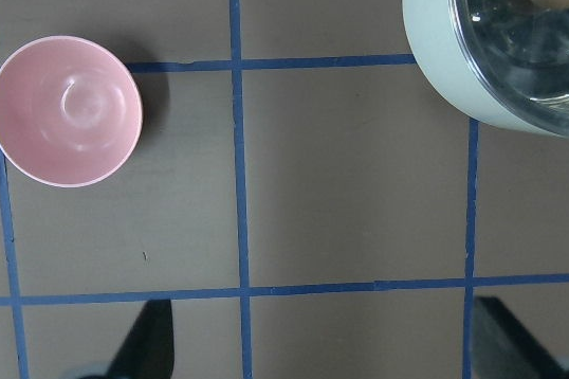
<question>Q: lateral offset of the lid from the end effector's fingertips. Tell me briefly.</question>
<answer>About 9.1 in to the right, I think.</answer>
<question>What depth does the camera see the lid at? Tell me briefly.</question>
<answer>That's 17.7 in.</answer>
